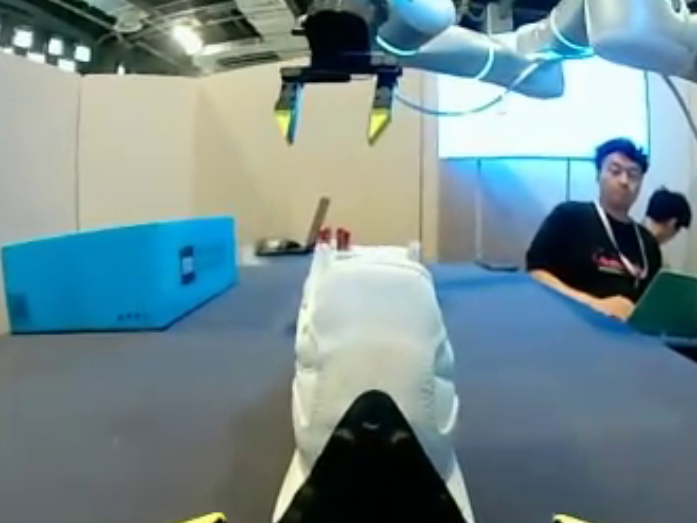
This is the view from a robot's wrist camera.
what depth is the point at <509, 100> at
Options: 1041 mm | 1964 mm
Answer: 1964 mm
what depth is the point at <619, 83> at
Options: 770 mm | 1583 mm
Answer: 1583 mm
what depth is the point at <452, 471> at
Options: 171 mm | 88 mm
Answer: 171 mm
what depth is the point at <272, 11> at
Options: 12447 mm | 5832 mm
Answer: 5832 mm
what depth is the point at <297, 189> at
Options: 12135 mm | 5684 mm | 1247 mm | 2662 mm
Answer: 2662 mm
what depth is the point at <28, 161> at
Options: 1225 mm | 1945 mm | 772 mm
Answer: 1945 mm
